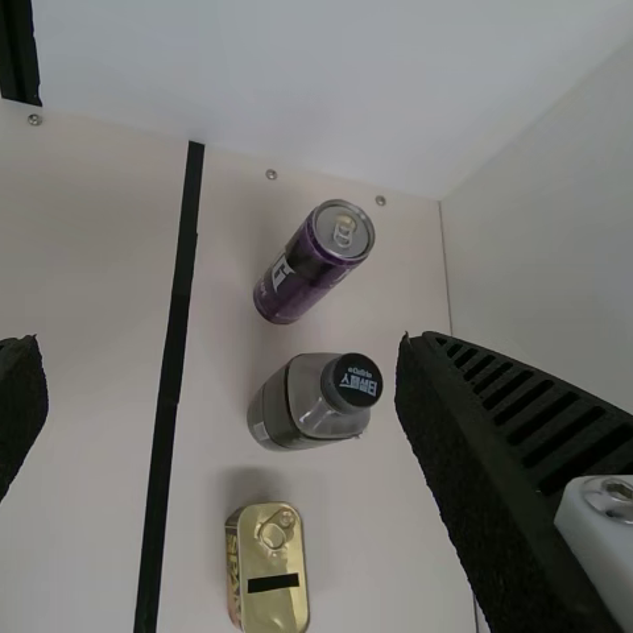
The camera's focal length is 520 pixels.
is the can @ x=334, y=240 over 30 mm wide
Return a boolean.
True
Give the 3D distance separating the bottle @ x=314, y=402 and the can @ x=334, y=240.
126 mm.
